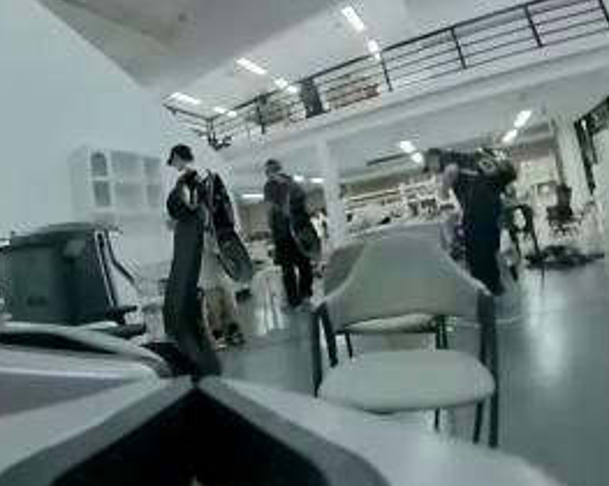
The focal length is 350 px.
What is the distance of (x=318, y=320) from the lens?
106.5 centimetres

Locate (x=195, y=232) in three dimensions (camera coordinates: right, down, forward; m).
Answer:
(-0.353, -0.031, 1.100)

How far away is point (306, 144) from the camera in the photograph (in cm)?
606.7

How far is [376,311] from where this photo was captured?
3.964 ft

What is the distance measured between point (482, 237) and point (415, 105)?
325.3 cm

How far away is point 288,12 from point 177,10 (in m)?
2.219

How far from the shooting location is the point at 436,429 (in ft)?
4.439

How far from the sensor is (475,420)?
3.537ft

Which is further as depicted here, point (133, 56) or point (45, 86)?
point (133, 56)

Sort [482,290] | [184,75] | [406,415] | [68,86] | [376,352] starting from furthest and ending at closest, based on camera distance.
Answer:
[184,75] → [68,86] → [406,415] → [376,352] → [482,290]

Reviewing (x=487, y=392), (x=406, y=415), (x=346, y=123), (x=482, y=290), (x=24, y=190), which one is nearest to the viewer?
(x=487, y=392)

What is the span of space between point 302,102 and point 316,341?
599.2cm

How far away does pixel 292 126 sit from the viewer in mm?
6096

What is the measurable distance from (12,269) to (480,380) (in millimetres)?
1869

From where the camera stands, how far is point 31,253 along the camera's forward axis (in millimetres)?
1275

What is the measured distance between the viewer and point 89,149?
2496 mm

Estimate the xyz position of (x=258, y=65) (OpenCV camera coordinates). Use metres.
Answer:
(-0.942, -4.191, 7.587)

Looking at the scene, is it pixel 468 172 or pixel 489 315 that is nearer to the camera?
pixel 489 315

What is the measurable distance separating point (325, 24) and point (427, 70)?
2763 millimetres

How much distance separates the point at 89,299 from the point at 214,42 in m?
6.639

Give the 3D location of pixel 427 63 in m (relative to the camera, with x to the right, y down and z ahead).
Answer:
(2.195, -2.930, 5.536)

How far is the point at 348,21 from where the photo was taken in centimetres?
673.6

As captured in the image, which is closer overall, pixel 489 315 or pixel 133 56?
pixel 489 315
